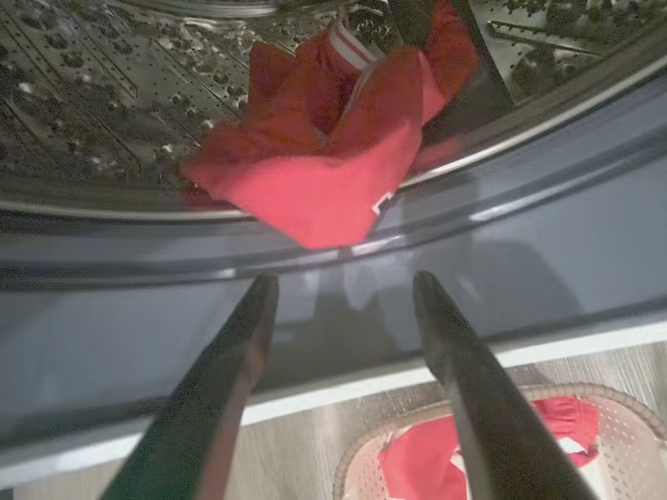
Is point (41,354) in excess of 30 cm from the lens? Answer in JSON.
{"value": false}
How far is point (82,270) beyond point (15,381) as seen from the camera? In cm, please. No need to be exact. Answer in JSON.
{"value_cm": 3}
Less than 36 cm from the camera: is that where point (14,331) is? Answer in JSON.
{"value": true}
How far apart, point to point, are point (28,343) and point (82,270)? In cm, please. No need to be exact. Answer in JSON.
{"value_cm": 4}
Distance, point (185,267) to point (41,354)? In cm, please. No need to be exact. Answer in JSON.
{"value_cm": 7}
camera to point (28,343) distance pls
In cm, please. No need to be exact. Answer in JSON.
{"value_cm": 15}
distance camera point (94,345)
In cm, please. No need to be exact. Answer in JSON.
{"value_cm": 16}
